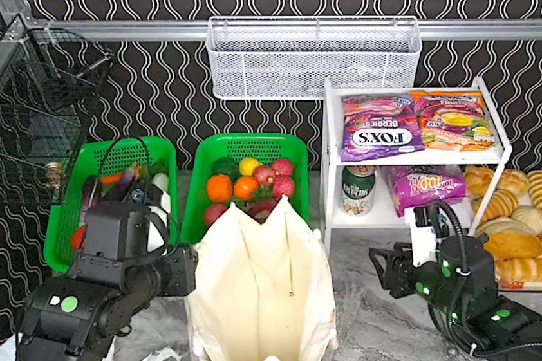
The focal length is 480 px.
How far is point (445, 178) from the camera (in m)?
0.894
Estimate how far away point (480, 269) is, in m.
0.607
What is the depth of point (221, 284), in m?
0.801
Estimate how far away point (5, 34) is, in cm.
90.6
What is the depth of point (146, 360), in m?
0.829
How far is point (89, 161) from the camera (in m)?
1.150
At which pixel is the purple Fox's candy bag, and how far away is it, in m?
(371, 125), 0.794 m
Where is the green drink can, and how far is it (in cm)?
(357, 183), 86.3 cm
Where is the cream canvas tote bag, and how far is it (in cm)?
(259, 300), 98.9 cm
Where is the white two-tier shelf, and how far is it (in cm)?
(386, 154), 78.2 cm
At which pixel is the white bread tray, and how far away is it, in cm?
(532, 237), 104.3 cm
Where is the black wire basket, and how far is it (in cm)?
(21, 138), 95.3 cm
